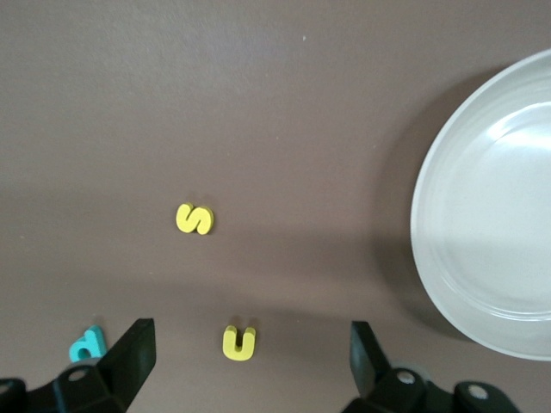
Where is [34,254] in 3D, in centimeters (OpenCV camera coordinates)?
(-18.3, 3.5, 24.9)

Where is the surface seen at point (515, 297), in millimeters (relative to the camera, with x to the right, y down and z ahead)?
(169, 64, 235)

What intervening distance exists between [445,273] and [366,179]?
8.6cm

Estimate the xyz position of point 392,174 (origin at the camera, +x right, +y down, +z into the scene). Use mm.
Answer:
(78, -23, 228)

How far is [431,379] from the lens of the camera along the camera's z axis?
25.3 centimetres

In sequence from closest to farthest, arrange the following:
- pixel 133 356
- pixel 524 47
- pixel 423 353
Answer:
pixel 133 356 → pixel 524 47 → pixel 423 353

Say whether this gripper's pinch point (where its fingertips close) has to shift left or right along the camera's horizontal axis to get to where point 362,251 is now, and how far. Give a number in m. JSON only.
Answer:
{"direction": "right", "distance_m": 0.072}

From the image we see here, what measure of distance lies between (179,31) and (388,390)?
0.23m

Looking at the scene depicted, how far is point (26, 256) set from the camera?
0.25m

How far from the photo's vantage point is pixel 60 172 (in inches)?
9.33

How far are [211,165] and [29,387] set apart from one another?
23.9 cm

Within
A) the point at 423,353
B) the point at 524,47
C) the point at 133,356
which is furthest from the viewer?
the point at 423,353

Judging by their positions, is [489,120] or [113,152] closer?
[489,120]

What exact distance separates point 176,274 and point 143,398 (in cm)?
11.2

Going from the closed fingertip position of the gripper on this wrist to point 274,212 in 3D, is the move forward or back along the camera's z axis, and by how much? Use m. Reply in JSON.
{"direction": "forward", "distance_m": 0.073}

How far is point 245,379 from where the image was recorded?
0.26m

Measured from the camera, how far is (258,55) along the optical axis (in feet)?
0.72

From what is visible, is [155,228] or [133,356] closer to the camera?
[133,356]

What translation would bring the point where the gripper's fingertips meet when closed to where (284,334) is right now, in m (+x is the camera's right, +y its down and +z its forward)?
(0.016, 0.036, 0.089)

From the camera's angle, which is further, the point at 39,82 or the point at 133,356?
the point at 39,82

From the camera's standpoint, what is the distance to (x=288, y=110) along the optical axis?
8.81 inches

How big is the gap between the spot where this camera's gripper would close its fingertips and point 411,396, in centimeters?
8.4

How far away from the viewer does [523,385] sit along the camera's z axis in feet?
0.82

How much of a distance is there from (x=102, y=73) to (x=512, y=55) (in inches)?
10.65

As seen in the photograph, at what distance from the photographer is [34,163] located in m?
0.24

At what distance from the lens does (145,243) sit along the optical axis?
0.802 feet

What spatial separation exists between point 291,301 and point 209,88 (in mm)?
162
